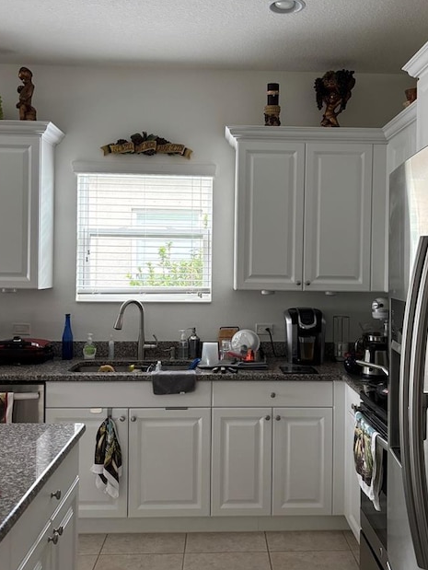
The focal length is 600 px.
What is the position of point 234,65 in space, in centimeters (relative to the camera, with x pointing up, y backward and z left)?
(141, -385, -13)

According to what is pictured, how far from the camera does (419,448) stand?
1.34 meters

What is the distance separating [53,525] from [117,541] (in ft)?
5.56

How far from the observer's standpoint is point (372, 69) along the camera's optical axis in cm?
386

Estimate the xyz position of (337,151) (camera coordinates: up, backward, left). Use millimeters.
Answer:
(818, -3645, -756)

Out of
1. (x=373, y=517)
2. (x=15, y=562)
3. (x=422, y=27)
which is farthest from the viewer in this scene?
(x=422, y=27)

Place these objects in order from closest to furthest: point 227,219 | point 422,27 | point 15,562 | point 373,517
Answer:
1. point 15,562
2. point 373,517
3. point 422,27
4. point 227,219

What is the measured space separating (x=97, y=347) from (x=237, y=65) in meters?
2.04

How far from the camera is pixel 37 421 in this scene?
3355 millimetres

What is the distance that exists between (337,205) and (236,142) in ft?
2.40

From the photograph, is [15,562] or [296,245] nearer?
[15,562]

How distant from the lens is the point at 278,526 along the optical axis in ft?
11.6

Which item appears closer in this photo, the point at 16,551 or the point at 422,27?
the point at 16,551

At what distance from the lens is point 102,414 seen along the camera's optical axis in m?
3.43

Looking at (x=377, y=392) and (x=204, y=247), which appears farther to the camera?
(x=204, y=247)

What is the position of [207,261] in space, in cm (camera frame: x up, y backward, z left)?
(16, -406, 4)

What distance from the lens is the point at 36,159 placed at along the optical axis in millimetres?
3662

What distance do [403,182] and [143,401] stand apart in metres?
2.20

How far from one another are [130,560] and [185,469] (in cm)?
53

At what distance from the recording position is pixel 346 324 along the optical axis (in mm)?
3981

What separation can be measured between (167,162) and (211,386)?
1.52 meters

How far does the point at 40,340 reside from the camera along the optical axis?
3820 mm

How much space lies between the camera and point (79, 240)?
13.2 feet
